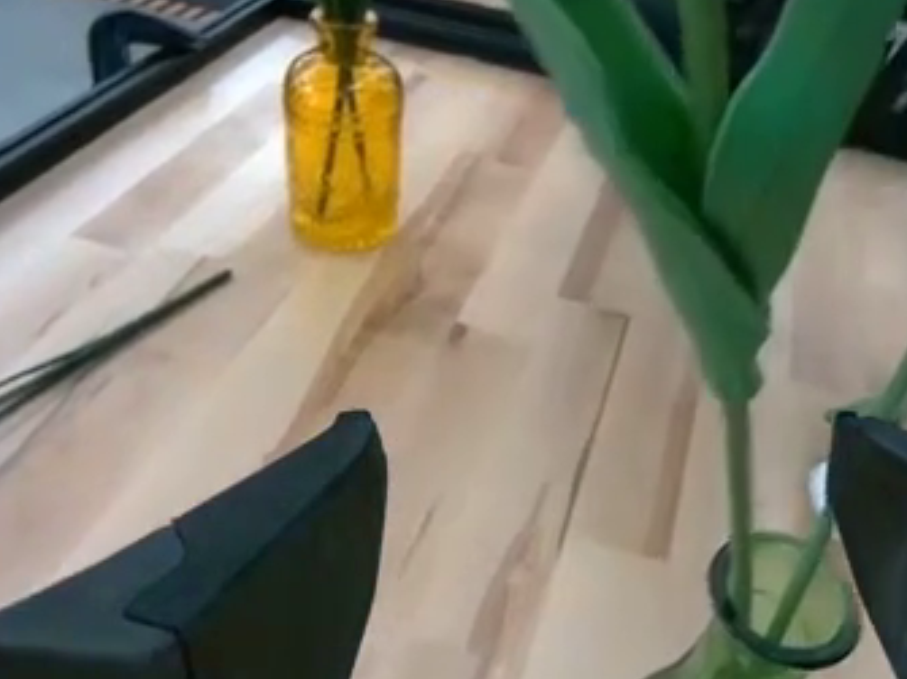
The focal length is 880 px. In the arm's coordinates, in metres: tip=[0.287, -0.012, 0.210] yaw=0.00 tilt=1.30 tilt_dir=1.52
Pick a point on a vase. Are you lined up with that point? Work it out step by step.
Vase: pixel (748, 642)
Where the gripper would land if it went straight down: below the picture
Gap right in the picture: about 0.053 m
Gap up in the picture: about 0.037 m
Picture right, in the arm's axes = (cos(yaw), sin(yaw)) = (cos(0.00), sin(0.00)) = (1.000, 0.000)
Picture up, in the arm's axes = (-sin(yaw), cos(yaw)) = (0.000, 1.000)
Move = gap right * picture right + gap up * picture up = 0.053 * (1.000, 0.000) + 0.037 * (0.000, 1.000) = (0.053, 0.037) m
New position = tip + move = (0.287, -0.012) + (0.053, 0.037) = (0.340, 0.025) m
Distance to move = sqrt(0.053^2 + 0.037^2) = 0.065 m
Lined up (within 0.02 m)? 0.065 >= 0.02, so no
